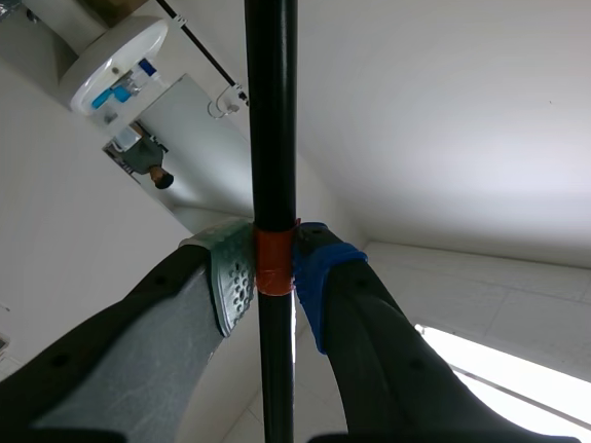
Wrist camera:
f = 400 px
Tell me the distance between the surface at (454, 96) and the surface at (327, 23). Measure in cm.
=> 57.1 centimetres
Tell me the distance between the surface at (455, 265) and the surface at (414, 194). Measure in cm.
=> 47.8 centimetres
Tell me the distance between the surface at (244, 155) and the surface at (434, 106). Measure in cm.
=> 123.8 centimetres
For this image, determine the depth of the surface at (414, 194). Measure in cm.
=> 210.9 centimetres
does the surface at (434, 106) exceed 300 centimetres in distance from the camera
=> nope
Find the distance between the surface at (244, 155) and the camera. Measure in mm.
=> 2447 millimetres
